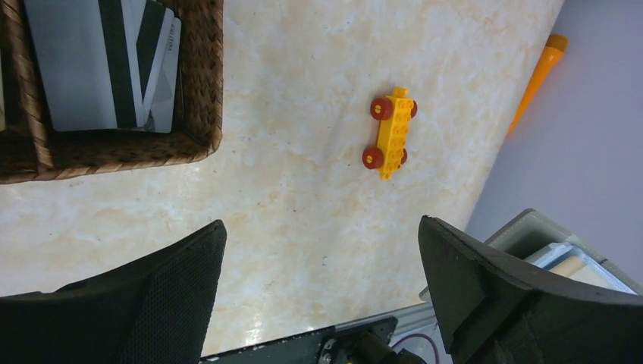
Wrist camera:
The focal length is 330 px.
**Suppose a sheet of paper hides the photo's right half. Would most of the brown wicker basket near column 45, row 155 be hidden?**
No

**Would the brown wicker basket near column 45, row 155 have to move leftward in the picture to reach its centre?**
No

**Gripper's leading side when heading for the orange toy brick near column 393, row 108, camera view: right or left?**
Right

